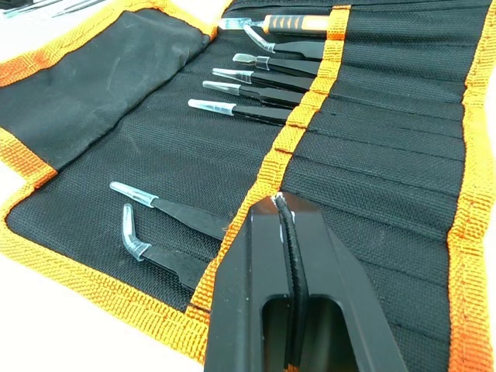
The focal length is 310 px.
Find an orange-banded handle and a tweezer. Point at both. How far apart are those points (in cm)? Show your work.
Orange-banded handle: at (308, 25), depth: about 17.0 cm
Tweezer: at (269, 96), depth: about 15.3 cm
Gap across the image: about 5.0 cm
Depth gap = 17.0 - 15.3 = 1.7 cm
Distance = sqrt(gap across the image^2 + depth gap^2) = sqrt(5.0^2 + 1.7^2) = 5.3 cm
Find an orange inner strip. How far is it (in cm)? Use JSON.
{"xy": [470, 352], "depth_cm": 7.4}
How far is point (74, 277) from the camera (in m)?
0.101
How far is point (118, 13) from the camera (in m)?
0.178
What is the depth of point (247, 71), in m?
0.167
